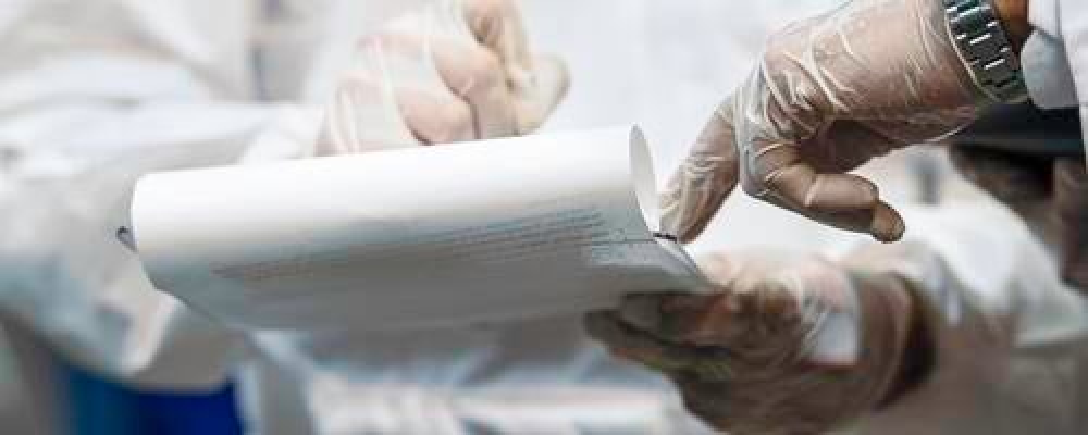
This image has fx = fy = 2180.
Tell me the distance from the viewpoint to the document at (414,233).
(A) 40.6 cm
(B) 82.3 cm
B
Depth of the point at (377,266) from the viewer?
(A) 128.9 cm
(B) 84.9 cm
B
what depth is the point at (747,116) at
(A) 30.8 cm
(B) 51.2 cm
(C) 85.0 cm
C
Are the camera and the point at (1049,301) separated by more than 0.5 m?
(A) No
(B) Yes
B
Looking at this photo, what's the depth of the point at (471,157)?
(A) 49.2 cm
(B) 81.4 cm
B
